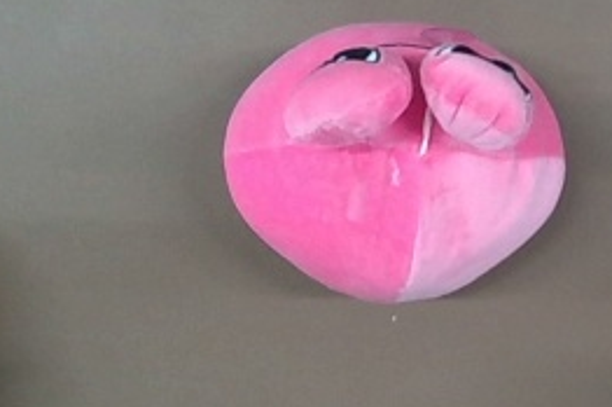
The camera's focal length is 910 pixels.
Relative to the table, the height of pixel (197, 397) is 0.0 inches.
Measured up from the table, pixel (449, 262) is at 4.5 inches.
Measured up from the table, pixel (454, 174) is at 5.4 inches.
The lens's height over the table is 22.6 inches.
